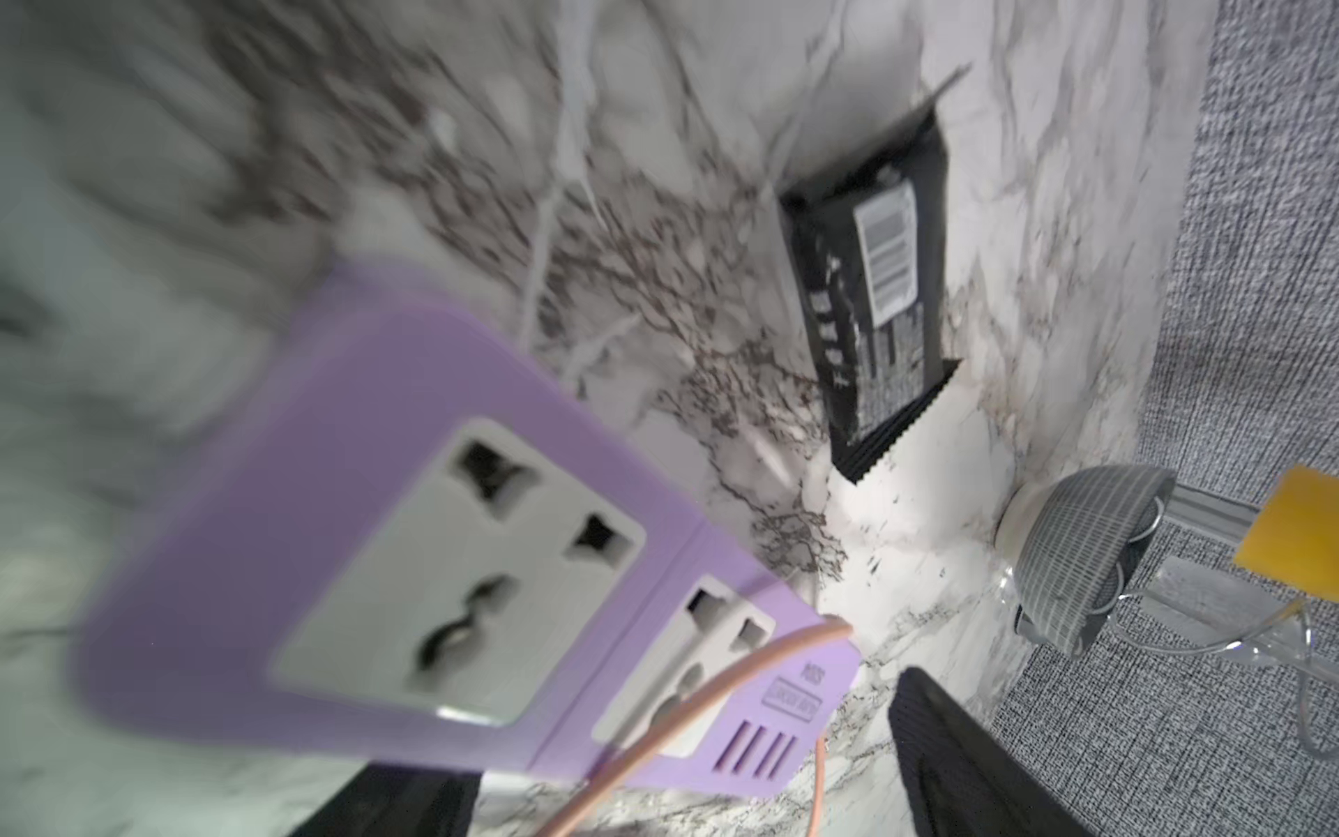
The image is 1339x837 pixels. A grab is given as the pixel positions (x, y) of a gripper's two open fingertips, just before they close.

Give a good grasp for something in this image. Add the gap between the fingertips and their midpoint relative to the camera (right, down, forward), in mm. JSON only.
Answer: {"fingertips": [[789, 441], [960, 329]], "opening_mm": 84, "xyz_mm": [62, -14, 143]}

